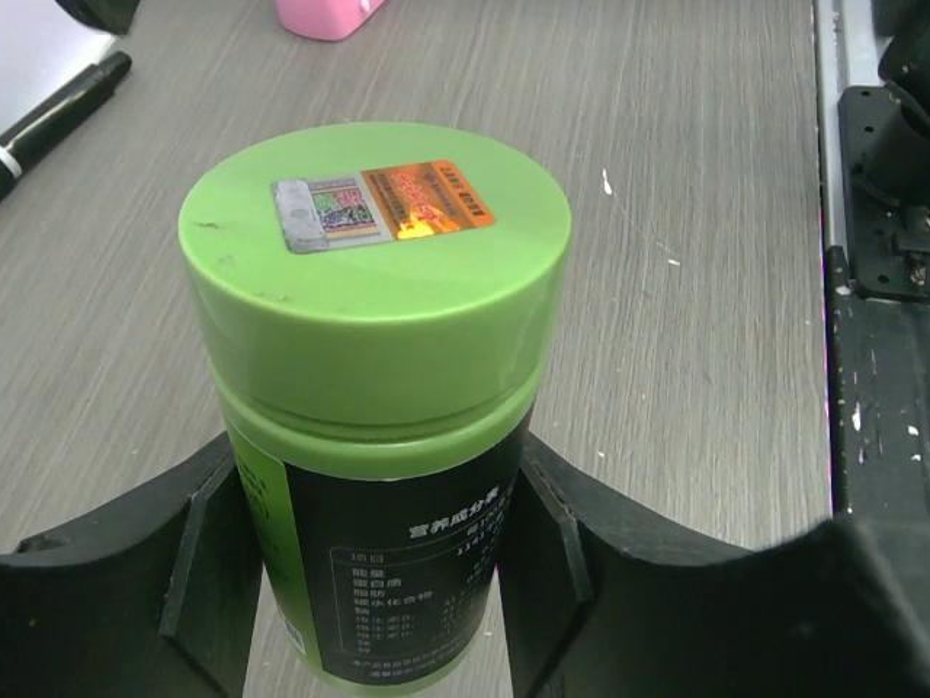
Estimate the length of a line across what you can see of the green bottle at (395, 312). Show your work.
True size ≈ 9.4 cm
Endpoints: (351, 123), (471, 637)
Size in pixels = sqrt((471 - 351)^2 + (637 - 123)^2) = 528 px
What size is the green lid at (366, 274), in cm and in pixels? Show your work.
True size ≈ 4.1 cm
Endpoints: (191, 274), (560, 274)
Size in pixels = 560 - 191 = 369 px
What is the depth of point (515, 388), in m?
0.078
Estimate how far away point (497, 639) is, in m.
0.348
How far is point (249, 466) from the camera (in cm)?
8.9
